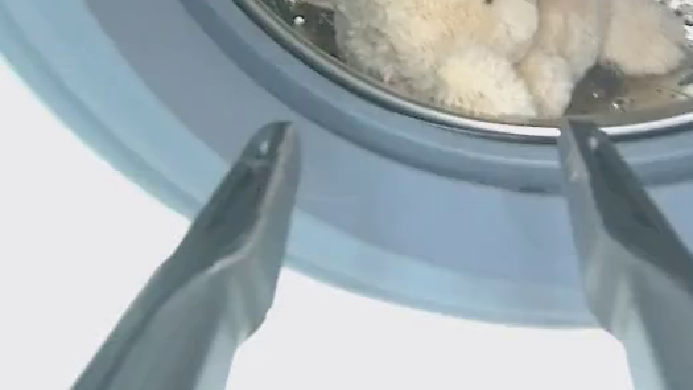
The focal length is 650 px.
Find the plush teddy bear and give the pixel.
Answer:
(470, 4)

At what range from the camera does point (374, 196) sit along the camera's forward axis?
8.89 inches

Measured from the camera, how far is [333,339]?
250 millimetres

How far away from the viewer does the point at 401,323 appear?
0.240m

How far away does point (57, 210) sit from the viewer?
209mm

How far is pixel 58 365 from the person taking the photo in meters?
0.260

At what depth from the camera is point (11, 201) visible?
0.676ft

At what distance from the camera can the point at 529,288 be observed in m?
0.224

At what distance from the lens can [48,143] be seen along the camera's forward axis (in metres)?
0.191
